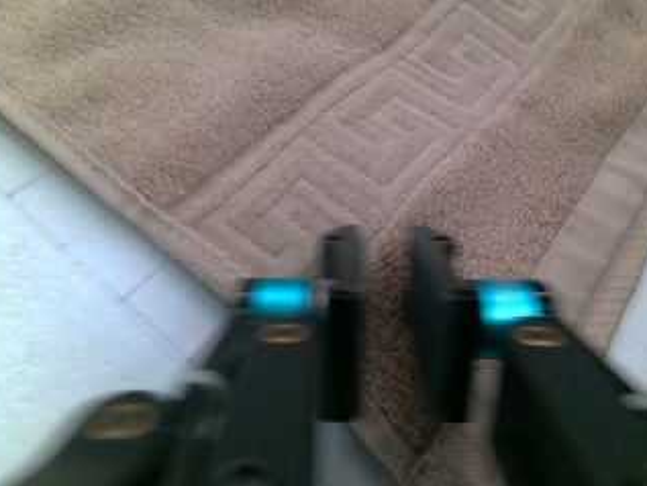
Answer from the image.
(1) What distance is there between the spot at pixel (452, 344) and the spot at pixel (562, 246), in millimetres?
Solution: 62 millimetres
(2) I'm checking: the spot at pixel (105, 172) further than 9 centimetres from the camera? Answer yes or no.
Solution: yes
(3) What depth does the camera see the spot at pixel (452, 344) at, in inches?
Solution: 3.0 inches
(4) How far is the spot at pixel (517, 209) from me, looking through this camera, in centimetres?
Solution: 12.4 centimetres
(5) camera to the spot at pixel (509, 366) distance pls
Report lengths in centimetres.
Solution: 6.6 centimetres
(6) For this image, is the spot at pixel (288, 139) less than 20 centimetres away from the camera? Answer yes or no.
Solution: yes
